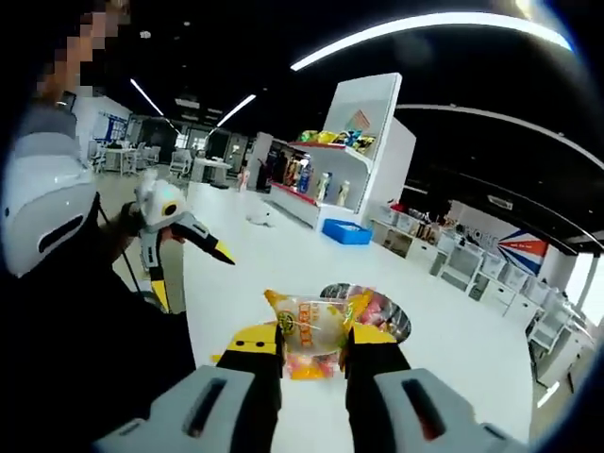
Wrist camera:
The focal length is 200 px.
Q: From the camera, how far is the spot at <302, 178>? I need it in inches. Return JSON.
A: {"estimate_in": 55.3}
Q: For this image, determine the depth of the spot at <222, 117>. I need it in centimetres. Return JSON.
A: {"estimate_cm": 555.9}
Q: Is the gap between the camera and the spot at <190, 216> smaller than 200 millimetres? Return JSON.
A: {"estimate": false}
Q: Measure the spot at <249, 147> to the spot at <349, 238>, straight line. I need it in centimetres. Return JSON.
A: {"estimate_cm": 725.4}
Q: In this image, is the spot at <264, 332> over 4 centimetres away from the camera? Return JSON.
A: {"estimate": true}
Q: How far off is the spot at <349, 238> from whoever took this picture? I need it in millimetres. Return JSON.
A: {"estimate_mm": 1106}
